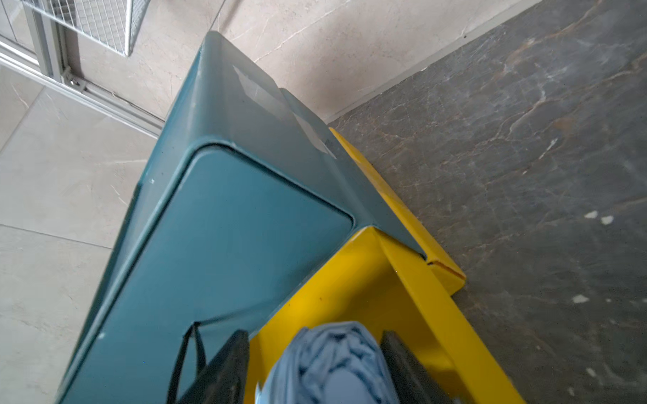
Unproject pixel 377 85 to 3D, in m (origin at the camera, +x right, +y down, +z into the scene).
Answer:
(0.088, -0.178, 0.396)

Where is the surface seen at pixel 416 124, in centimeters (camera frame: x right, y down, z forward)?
(11.4, -8.9, 29.8)

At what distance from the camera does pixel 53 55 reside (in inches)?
16.09

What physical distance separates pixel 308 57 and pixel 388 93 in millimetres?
134

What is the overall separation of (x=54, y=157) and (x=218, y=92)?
62.6 centimetres

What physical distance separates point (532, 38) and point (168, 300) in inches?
13.86

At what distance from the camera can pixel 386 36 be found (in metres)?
0.328

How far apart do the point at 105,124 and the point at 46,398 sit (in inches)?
19.95

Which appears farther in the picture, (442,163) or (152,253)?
(442,163)

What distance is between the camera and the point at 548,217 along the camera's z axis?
18.2 cm

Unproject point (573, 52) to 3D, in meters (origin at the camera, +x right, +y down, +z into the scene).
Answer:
(0.210, -0.117, 0.207)

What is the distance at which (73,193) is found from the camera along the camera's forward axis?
0.477 metres

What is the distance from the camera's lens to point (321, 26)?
1.080 ft

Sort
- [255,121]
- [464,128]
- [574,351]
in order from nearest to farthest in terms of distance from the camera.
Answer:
[255,121], [574,351], [464,128]

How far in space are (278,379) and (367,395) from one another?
0.028 metres

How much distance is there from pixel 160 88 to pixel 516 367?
25.88 inches

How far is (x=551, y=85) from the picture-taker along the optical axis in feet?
0.689

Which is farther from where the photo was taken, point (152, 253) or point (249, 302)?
point (249, 302)

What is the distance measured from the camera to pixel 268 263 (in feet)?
0.350

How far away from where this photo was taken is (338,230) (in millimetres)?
109

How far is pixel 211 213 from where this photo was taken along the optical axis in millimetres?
81

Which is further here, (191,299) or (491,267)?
(491,267)

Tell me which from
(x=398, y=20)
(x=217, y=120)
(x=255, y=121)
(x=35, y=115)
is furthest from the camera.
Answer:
(x=35, y=115)
